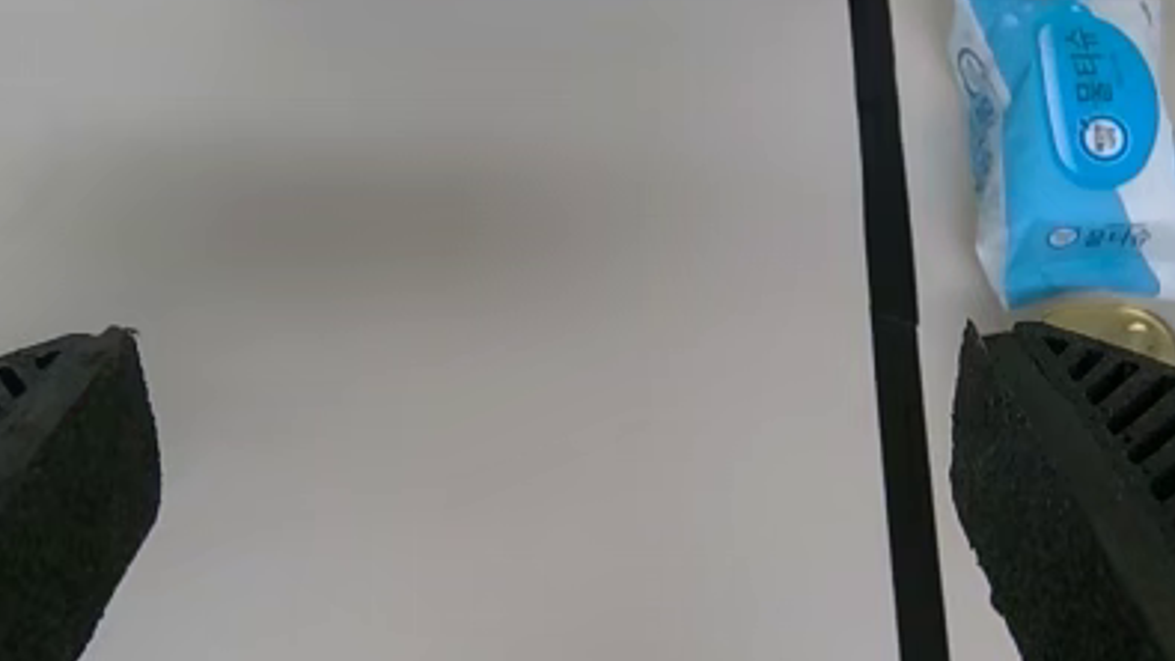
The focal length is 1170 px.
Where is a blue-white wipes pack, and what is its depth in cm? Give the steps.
Position in the image: (1090, 195)
Edge pixels: (971, 153), (1171, 124)
Span in the image = √((1171 - 971)² + (153 - 124)²) = 202 px
Actual span ≈ 7.7 cm
Distance from the camera = focal length × actual span / span in the image = 1170 × 7.7 / 202 = 44.6 cm
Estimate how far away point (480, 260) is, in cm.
48.3
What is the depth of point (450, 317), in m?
0.472
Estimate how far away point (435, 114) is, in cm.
51.2
